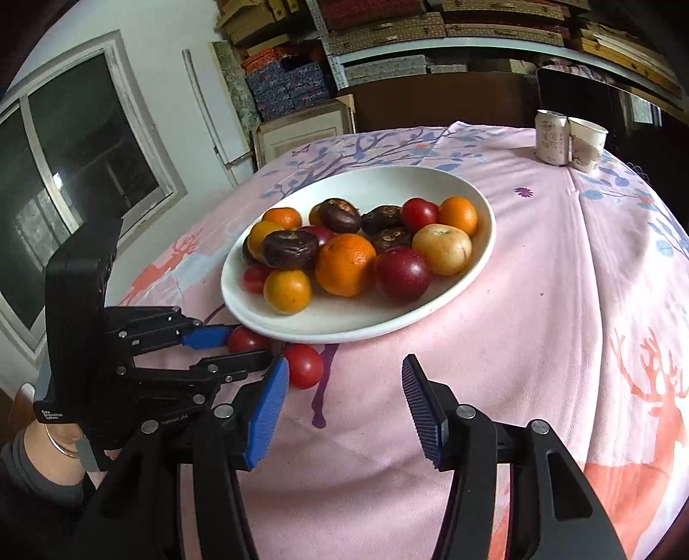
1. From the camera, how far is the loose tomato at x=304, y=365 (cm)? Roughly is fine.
approx. 15cm
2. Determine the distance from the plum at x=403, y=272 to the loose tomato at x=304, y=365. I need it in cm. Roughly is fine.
approx. 8cm
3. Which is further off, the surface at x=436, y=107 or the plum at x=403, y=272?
the surface at x=436, y=107
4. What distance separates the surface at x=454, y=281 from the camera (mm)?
approx. 166mm
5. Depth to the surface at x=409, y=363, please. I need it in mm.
approx. 111mm
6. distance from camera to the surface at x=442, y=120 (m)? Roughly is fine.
approx. 0.94m
